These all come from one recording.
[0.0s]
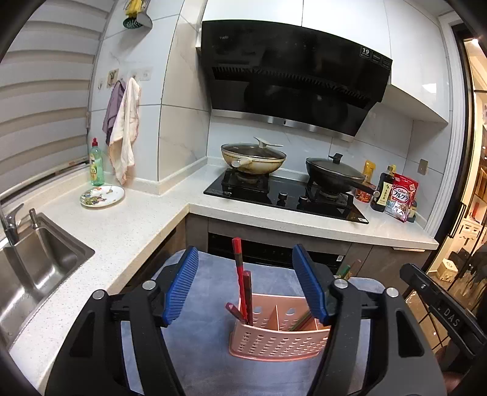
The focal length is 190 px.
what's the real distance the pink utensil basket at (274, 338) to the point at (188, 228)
Best guess: 0.603 m.

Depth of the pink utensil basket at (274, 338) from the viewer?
Estimated at 0.212 m.

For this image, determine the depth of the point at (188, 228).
0.744 m or so.

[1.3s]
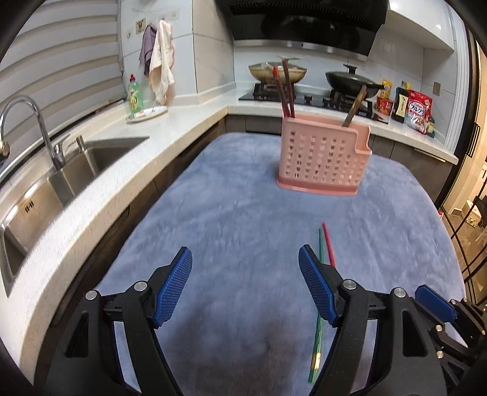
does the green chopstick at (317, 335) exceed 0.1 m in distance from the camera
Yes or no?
yes

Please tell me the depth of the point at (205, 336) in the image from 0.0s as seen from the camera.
Depth: 0.289 m.

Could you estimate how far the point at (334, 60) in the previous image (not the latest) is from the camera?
Roughly 0.577 m from the viewpoint.

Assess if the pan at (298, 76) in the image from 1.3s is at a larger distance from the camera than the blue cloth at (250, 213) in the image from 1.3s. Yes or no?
yes

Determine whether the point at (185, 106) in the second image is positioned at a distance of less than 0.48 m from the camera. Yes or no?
no

